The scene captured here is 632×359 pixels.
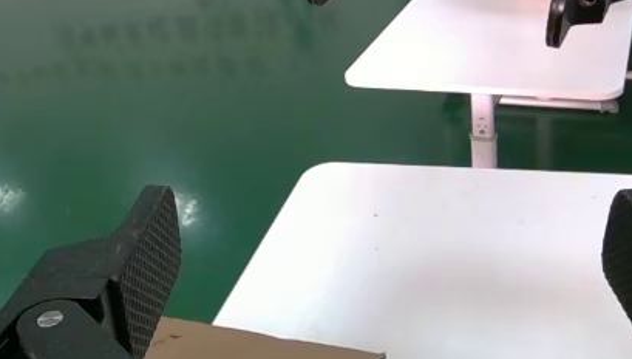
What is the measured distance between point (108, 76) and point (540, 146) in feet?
7.51

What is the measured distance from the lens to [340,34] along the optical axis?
3730 mm

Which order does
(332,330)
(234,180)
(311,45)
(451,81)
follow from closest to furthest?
1. (332,330)
2. (451,81)
3. (234,180)
4. (311,45)

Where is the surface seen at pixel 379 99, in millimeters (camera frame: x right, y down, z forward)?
(291, -361, 3043)

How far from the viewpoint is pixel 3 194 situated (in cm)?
275.3

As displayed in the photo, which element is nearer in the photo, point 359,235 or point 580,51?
point 359,235

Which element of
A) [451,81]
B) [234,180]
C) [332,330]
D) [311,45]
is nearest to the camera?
[332,330]

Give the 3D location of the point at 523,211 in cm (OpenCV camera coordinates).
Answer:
(30.6, 4.7, 97.7)

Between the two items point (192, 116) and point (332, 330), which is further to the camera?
point (192, 116)

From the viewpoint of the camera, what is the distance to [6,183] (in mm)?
2823

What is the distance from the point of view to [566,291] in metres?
0.85

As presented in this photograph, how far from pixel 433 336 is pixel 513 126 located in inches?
68.39

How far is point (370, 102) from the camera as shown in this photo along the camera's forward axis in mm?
3034

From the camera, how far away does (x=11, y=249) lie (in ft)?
8.04

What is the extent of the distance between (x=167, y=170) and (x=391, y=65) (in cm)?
148.6

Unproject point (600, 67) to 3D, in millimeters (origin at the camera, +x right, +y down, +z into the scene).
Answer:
(597, -235, 1373)

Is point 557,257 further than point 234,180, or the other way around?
point 234,180

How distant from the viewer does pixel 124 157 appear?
288.5 centimetres

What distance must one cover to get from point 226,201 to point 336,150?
0.51m

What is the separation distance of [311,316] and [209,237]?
5.028 feet

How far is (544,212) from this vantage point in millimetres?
972

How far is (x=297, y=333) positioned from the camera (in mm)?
834

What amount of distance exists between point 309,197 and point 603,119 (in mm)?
1730
